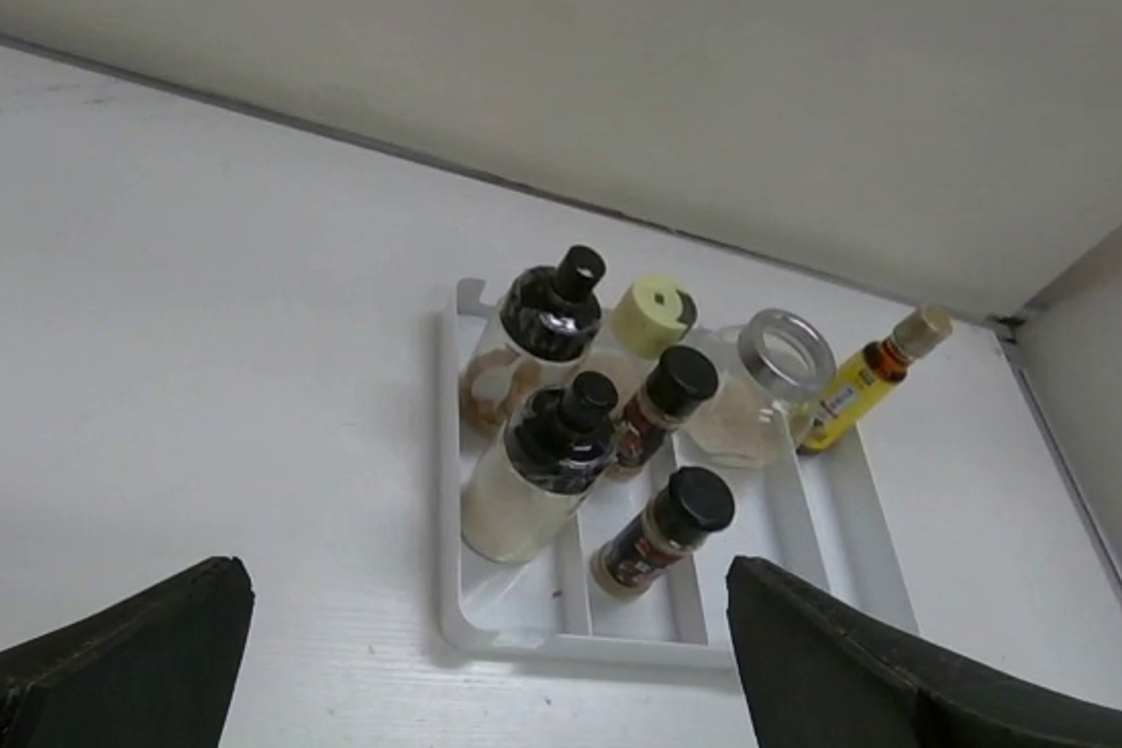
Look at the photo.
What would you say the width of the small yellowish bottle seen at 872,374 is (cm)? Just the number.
3.6
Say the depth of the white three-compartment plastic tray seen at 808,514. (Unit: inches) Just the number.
22.2
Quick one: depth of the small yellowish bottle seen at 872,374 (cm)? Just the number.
56.5
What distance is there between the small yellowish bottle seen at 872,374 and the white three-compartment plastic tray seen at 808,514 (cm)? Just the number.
11.0
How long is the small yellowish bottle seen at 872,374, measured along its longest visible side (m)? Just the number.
0.122
